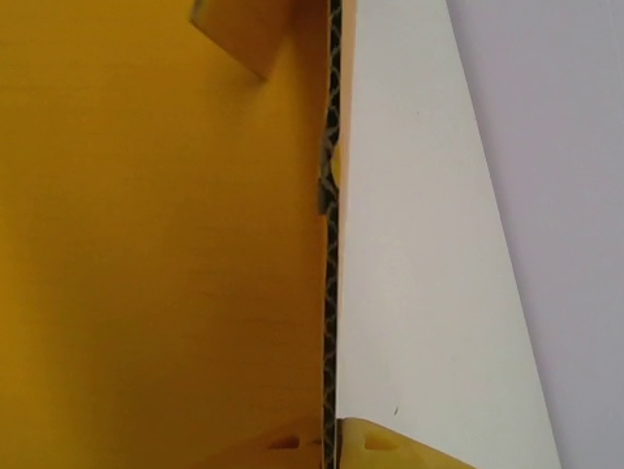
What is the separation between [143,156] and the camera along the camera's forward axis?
142 mm

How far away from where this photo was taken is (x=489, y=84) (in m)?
0.453

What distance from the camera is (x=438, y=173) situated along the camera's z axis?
0.389m

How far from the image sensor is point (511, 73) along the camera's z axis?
439 mm

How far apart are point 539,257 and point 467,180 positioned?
122mm

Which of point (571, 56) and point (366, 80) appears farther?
point (571, 56)

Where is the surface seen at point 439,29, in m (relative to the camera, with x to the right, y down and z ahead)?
(0.106, -0.170, 0.423)

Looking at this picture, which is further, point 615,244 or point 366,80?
point 615,244

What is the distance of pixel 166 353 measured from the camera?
0.142 meters

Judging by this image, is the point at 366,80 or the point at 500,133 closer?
the point at 366,80

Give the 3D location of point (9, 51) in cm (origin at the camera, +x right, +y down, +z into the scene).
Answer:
(-8.5, -5.1, 14.7)

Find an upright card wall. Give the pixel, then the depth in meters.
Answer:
(108, 270), 0.145 meters

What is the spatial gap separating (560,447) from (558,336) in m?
0.138

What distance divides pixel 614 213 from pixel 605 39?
14.2 centimetres

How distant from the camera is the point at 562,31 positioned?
0.405m

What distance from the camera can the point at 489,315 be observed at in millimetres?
429

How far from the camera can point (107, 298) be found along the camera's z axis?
0.145m

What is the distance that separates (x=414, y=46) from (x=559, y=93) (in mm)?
137
